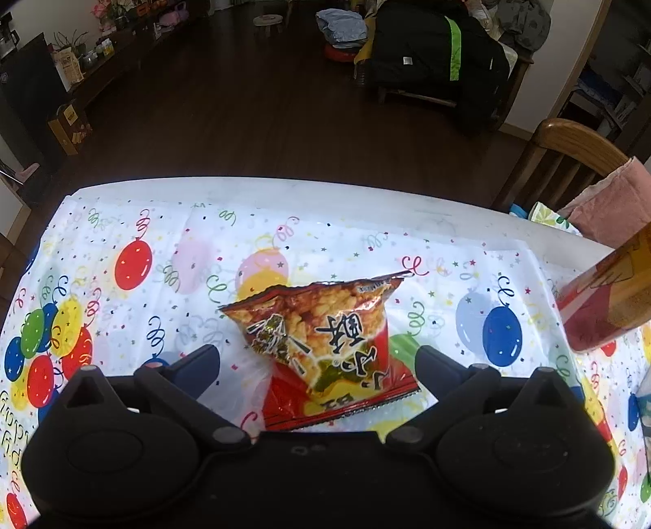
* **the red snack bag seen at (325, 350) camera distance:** 15 centimeters
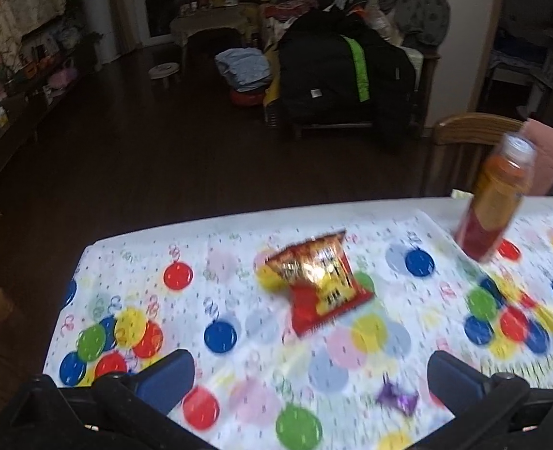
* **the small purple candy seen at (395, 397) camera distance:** 33 centimeters
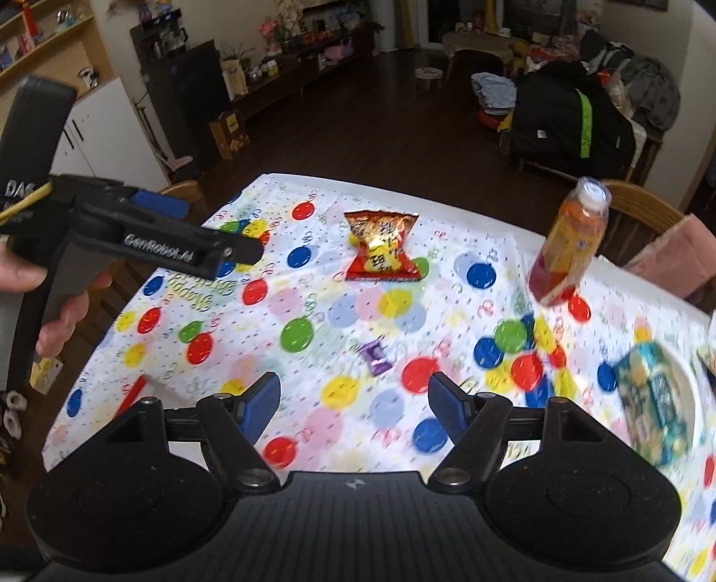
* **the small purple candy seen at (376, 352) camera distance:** 41 centimeters
